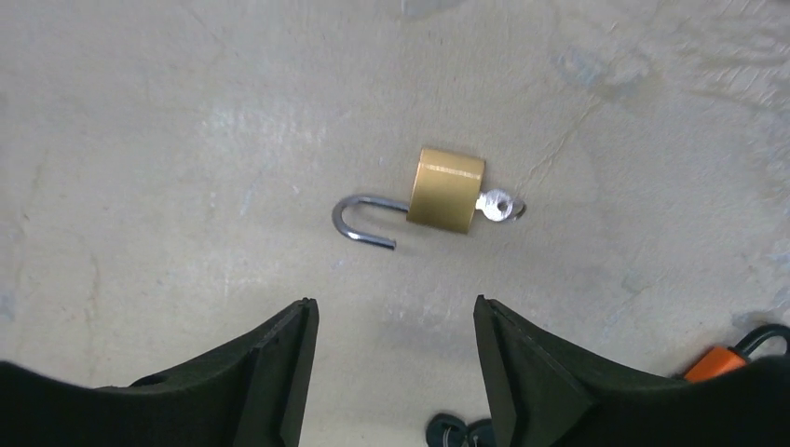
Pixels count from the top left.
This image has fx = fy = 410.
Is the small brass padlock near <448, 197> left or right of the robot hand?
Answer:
Right
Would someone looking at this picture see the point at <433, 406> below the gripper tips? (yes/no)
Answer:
Yes
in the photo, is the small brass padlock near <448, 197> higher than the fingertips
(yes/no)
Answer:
Yes
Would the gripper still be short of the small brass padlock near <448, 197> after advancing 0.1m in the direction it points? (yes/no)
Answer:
No
